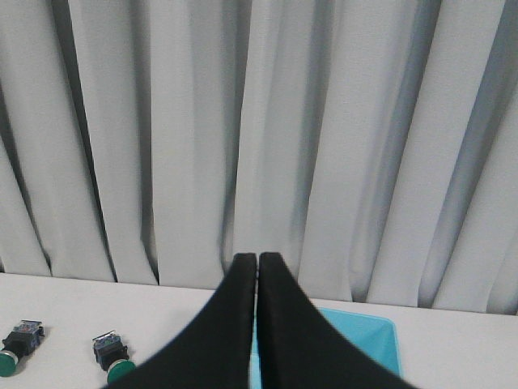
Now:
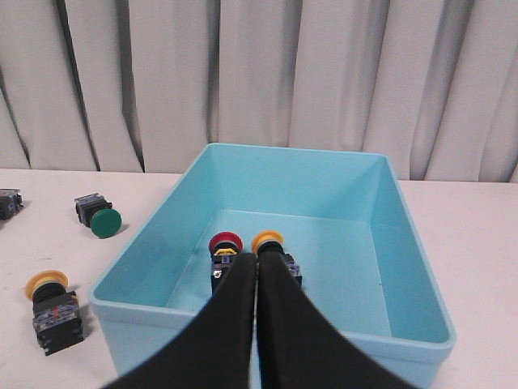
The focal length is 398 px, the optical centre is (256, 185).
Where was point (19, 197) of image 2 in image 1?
[40, 328]
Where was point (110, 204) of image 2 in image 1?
[126, 350]
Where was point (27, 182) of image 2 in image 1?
[48, 298]
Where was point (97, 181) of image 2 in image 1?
[114, 298]
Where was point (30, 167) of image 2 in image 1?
[51, 274]
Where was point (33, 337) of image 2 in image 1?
out of view
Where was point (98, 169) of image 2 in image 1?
[115, 280]
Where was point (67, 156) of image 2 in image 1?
[86, 267]
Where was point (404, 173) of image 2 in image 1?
[412, 300]
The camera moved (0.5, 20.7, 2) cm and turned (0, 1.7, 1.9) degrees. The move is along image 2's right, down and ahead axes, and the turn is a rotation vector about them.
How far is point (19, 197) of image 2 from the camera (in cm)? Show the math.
Same point in image 1: (40, 328)
Lens distortion: small
Without the rotation = (40, 328) rotated by (0, -1.7, -1.9) degrees = (29, 338)
Shift in y = 338 - 197 = 141 px
Pixels from centre = 338 - 185 = 153 px
Depth = (focal length * move down - pixels from centre * move ahead) / shift = (398 * 20.7 - 153 * 2) / 141 = (8238.6 - 306) / 141 = 7932.6 / 141 = 56.3 cm
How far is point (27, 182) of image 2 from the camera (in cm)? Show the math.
Same point in image 1: (48, 298)
Lens distortion: small
Without the rotation = (48, 298) rotated by (0, -1.7, -1.9) degrees = (37, 307)
Shift in y = 307 - 182 = 125 px
Pixels from centre = 307 - 185 = 122 px
Depth = (focal length * move down - pixels from centre * move ahead) / shift = (398 * 20.7 - 122 * 2) / 125 = (8238.6 - 244) / 125 = 7994.6 / 125 = 64.0 cm
